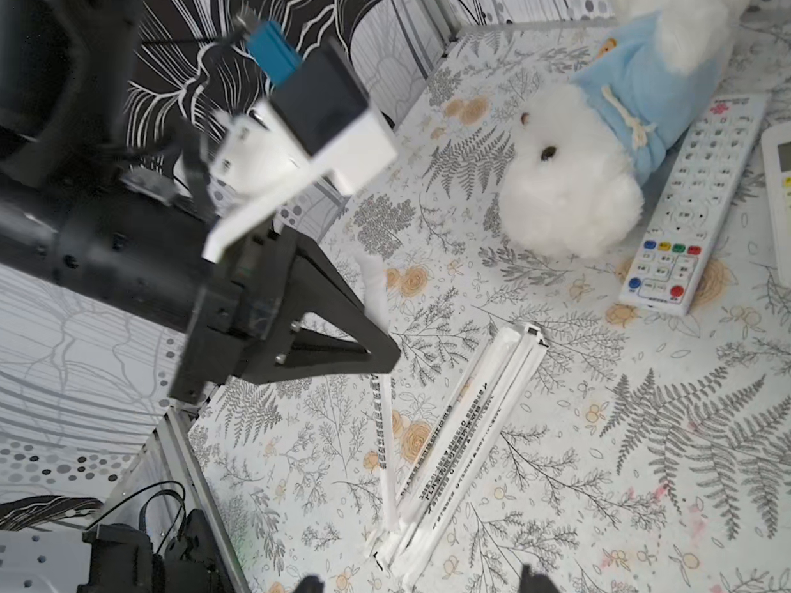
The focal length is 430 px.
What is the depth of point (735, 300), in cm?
31.0
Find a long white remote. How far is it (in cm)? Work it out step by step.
Pixel: (721, 138)
Edge pixels: (651, 308), (737, 94)
Size in the image = sqrt((737 - 651)**2 + (308 - 94)**2) = 231 px
Real size ~ 17.9 cm
Depth = focal length * real size / size in the image = 430 * 17.9 / 231 = 33.3 cm
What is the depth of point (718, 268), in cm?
32.4
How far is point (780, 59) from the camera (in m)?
0.360
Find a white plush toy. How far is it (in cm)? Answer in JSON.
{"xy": [597, 131], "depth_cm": 32.1}
